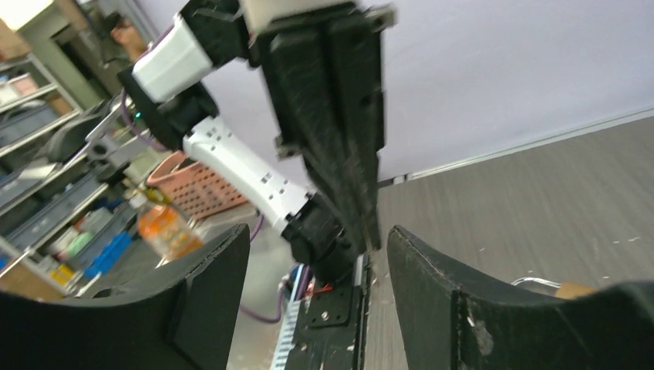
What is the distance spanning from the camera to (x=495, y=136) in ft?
2.298

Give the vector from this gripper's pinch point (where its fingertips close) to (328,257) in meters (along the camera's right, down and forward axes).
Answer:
(0.012, 0.085, 0.360)

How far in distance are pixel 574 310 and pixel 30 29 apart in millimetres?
4646

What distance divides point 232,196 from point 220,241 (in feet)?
2.737

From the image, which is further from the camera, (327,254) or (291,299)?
(291,299)

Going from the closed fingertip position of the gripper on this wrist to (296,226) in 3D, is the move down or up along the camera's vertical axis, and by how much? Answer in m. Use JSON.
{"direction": "down", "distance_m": 0.034}

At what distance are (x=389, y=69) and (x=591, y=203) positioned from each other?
0.404m

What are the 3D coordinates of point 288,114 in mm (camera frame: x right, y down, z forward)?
(-21, -46, 206)

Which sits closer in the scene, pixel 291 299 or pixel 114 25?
pixel 291 299

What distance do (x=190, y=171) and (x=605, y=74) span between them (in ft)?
2.998

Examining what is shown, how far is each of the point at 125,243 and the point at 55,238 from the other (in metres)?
0.592

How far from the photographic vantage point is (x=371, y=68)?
171 mm

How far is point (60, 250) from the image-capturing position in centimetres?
309.8

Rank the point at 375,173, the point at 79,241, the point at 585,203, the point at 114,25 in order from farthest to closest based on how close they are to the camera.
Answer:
the point at 79,241, the point at 114,25, the point at 585,203, the point at 375,173

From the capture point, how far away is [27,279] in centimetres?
274.1

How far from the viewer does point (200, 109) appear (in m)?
0.480

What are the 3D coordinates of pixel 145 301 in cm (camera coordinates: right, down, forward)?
(-3.4, 2.1, 6.3)

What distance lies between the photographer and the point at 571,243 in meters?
0.423

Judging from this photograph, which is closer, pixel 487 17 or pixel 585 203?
pixel 585 203

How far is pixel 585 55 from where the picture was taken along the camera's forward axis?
58.2 cm

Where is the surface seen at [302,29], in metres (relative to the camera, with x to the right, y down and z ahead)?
(-0.010, -0.080, 0.166)

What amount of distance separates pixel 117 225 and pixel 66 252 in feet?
1.673

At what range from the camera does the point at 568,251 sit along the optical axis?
0.416 m

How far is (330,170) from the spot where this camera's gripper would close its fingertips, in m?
0.046

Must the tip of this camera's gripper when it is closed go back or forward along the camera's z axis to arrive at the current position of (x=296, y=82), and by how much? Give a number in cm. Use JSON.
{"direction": "forward", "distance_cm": 2.2}

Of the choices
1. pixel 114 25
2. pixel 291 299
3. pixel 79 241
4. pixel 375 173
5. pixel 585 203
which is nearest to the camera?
pixel 375 173

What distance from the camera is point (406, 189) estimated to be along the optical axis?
26.38 inches
